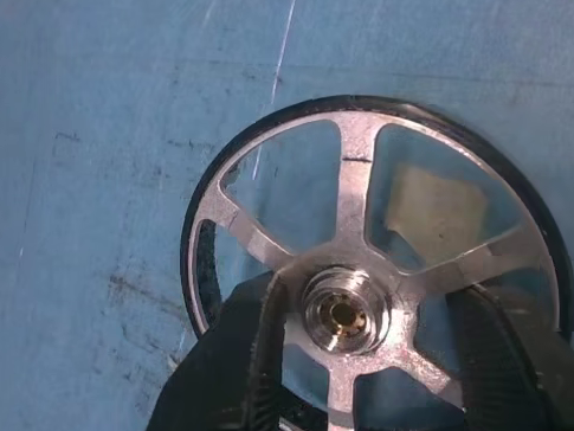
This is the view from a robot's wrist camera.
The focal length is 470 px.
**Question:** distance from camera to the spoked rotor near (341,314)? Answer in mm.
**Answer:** 100

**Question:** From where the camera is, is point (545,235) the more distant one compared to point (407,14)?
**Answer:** No.

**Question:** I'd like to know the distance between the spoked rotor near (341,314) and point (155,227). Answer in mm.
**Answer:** 98

